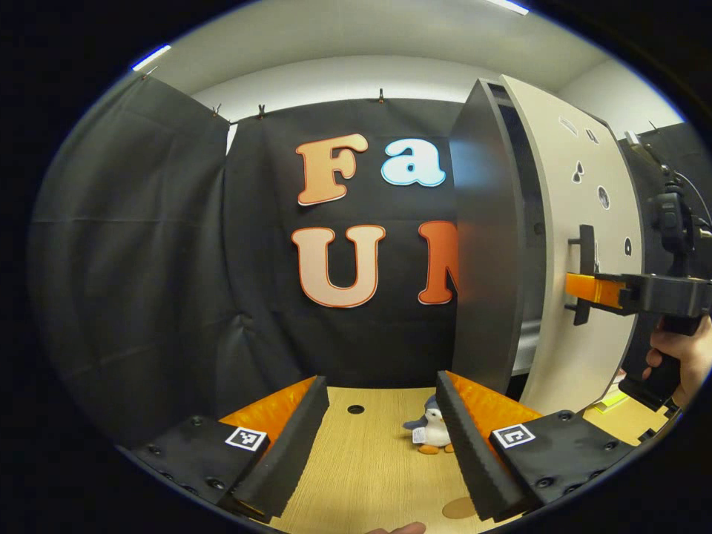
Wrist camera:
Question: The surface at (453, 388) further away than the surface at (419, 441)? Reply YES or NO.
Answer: NO.

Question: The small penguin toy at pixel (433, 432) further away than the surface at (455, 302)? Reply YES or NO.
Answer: NO.

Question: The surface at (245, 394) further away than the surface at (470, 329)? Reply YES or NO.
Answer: YES.

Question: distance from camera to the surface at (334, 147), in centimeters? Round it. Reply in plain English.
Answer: It's 78 cm away.

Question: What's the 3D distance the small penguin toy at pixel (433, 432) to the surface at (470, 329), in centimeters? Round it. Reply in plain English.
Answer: I'd say 30 cm.

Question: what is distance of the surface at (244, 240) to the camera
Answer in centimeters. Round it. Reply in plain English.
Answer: Somewhere near 78 cm.

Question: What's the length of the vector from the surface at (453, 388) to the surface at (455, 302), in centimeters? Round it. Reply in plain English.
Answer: It comes to 64 cm.

